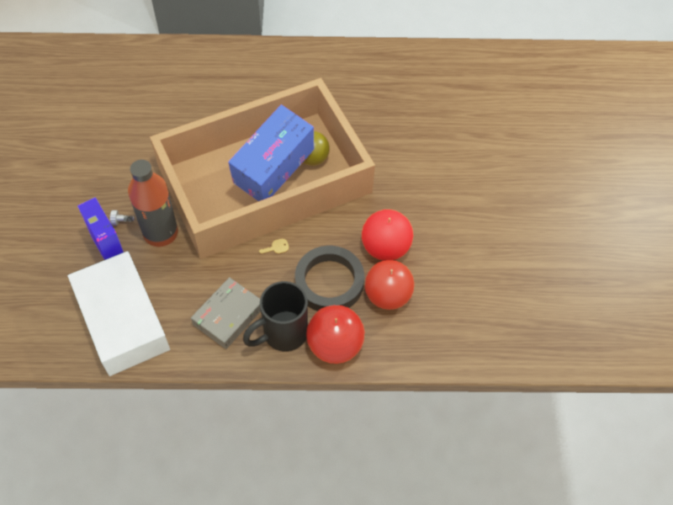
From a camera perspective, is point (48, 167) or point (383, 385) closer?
point (383, 385)

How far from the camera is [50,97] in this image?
4.740 ft

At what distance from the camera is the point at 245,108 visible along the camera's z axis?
1.341 metres

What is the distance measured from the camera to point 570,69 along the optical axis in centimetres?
149.9

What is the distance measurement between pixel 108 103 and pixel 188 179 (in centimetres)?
22.5

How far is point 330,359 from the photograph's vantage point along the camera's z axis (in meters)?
1.154

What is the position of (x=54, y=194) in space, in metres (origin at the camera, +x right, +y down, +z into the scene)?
(-0.459, -0.095, 1.340)

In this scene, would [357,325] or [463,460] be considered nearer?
[357,325]

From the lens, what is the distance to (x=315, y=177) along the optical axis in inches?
53.61

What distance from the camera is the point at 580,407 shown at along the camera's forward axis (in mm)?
2088

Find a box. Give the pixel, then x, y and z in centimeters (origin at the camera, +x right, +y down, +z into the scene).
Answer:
(227, 313), at (-16.0, 8.9, 120.6)

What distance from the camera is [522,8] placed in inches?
111.16

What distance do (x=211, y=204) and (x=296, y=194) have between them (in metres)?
0.160

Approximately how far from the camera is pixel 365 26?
9.081 ft

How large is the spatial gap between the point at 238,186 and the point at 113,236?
21.1 cm

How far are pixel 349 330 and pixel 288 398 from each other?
99.0 cm

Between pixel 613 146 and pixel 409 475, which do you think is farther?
pixel 409 475

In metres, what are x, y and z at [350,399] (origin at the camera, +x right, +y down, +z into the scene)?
(0.035, 0.373, 2.090)
